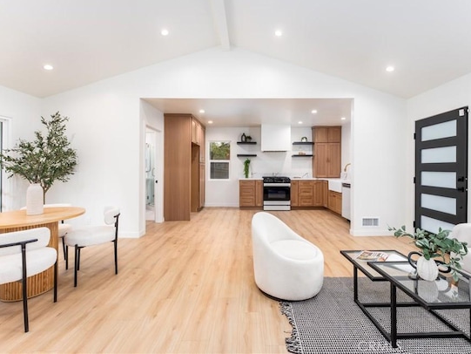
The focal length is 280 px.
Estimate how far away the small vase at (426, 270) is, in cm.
206.1
